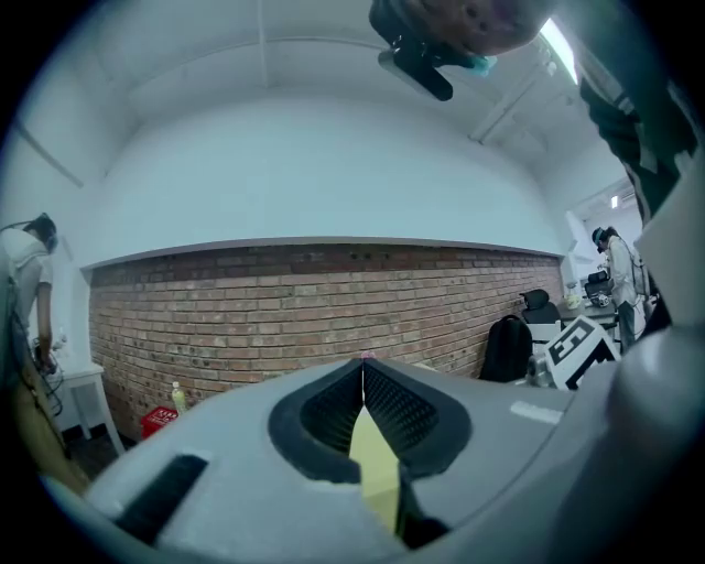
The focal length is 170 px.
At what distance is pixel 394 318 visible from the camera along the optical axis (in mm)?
869

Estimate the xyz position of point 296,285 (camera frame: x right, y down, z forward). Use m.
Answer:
(-0.295, 0.039, 0.805)

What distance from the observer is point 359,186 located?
832mm

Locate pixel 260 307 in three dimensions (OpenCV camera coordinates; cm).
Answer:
(-46.8, 14.7, 74.7)

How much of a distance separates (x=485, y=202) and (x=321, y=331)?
5.000 ft

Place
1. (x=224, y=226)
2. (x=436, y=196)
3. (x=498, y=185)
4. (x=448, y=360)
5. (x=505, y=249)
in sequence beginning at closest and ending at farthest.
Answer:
(x=224, y=226) < (x=448, y=360) < (x=436, y=196) < (x=505, y=249) < (x=498, y=185)

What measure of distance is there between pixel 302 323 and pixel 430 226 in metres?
0.862

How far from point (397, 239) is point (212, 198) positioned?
0.996 meters

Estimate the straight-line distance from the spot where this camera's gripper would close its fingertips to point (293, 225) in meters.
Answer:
0.737

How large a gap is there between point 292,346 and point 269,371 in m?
0.175

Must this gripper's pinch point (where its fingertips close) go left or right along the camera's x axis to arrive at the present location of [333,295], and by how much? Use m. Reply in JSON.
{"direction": "left", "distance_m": 0.122}

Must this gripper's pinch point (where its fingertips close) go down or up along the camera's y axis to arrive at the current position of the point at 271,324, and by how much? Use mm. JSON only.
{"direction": "down", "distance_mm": 172}

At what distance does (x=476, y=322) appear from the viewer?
3.198 feet

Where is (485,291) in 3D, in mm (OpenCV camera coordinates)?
(954, 98, 1046)

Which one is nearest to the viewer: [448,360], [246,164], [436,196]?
[246,164]

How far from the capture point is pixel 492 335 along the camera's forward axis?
87.0 cm

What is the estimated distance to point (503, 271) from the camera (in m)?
1.142

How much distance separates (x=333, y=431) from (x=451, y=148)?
1857mm

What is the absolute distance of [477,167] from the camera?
3.855 feet

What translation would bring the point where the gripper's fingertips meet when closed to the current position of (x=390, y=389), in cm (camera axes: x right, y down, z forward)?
(1.0, 0.5, -3.3)

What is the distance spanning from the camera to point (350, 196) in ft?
2.650

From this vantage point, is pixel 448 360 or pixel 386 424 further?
pixel 448 360

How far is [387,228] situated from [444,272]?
501 millimetres

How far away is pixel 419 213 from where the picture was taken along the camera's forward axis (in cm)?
88.1

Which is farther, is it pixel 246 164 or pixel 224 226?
pixel 246 164

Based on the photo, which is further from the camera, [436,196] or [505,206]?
[505,206]

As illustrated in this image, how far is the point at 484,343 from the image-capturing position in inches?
37.58
